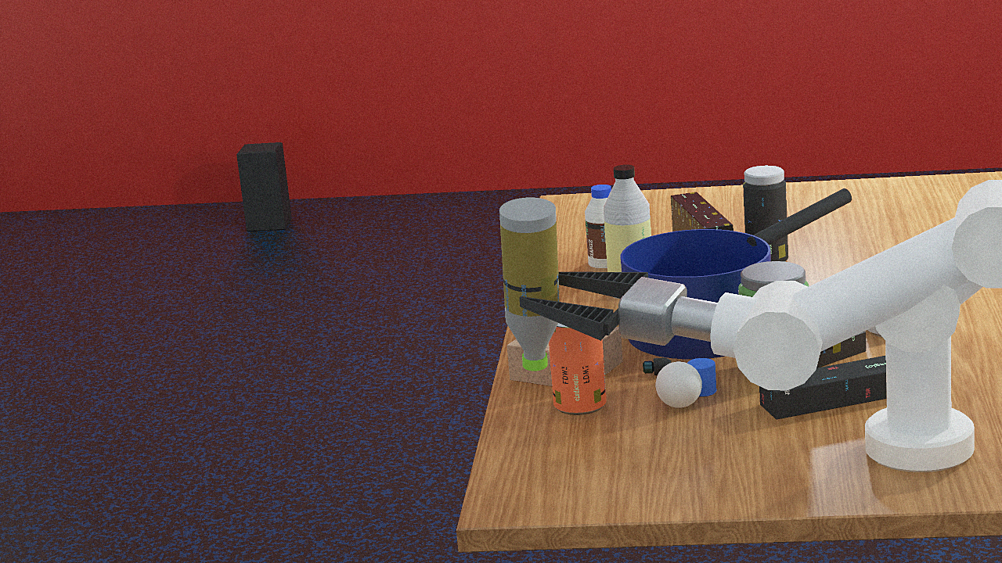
Find the distance between the ball at (679, 385) and the camera. Give it in meters. -> 2.33 m
how far apart the plug at (655, 365) and the jar at (765, 205)
Give it in meters. -> 0.44 m
what depth is the bottle at (529, 273) at
Give it in meters. -> 2.19 m
Find the depth of the jar at (765, 205). Give it in meters. -> 2.79 m
how far away is the surface at (135, 485) from the camera in this shot
Give it in meters. -> 3.76 m
Give me the range from the camera to the plug at (655, 365). Give it in meters. -> 2.45 m
